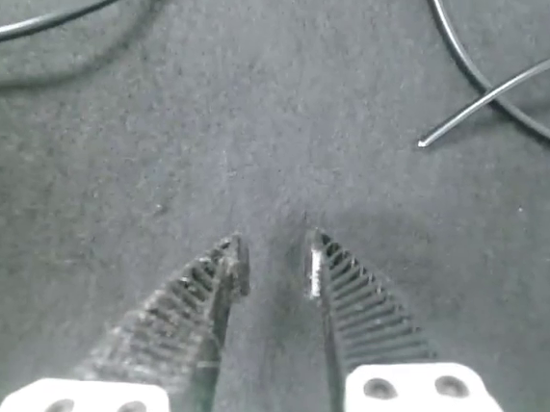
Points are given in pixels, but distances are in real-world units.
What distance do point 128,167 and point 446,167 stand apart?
10.8 cm

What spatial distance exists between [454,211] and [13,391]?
157 millimetres

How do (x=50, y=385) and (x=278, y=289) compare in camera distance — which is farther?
(x=278, y=289)

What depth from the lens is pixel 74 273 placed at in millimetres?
145

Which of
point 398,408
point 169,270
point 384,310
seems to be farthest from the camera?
point 169,270

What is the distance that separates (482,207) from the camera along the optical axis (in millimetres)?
151

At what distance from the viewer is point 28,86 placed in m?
0.14

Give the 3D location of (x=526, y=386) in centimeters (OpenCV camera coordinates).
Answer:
(8.5, 6.1, 14.9)

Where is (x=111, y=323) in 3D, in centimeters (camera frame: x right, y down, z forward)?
(-5.3, 3.8, 14.5)

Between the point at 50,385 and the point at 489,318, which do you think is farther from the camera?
the point at 489,318

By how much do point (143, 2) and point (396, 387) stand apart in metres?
0.14

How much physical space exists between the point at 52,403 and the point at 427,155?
128 mm

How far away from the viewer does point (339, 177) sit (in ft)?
0.49

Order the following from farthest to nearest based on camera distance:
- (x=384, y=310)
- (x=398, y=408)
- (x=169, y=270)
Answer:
(x=169, y=270)
(x=384, y=310)
(x=398, y=408)

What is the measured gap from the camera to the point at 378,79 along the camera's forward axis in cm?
15.1

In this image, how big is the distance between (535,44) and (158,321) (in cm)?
15.5

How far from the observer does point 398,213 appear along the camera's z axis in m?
0.15

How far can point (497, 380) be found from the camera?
0.15 meters

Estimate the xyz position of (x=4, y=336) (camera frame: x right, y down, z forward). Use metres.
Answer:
(-0.087, 0.042, 0.144)

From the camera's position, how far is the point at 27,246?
0.476 ft

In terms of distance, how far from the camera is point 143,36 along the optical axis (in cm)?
14.7

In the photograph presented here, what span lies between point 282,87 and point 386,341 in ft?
0.31

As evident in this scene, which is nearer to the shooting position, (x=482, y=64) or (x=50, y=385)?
(x=50, y=385)
